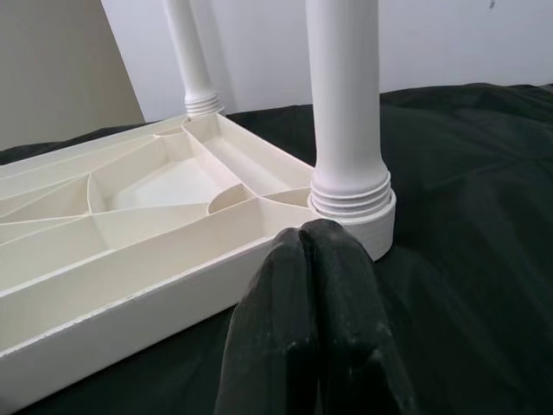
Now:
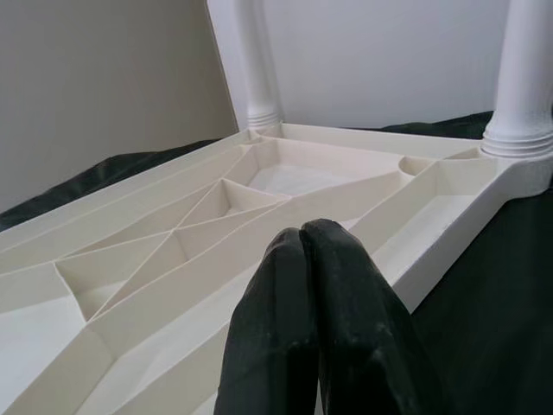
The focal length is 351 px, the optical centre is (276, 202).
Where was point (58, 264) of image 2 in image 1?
out of view
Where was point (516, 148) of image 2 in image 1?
moved
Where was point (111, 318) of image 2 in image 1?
out of view
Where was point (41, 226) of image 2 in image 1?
out of view
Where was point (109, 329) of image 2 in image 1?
out of view
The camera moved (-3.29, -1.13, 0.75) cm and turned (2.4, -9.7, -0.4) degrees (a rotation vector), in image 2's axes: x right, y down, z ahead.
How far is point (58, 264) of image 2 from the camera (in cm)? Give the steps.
In image 1: out of view, so can't triangulate
Depth by eye ≈ 24.7 cm
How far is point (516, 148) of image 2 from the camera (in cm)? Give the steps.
In image 1: it moved, so can't triangulate
Depth by eye ≈ 23.8 cm
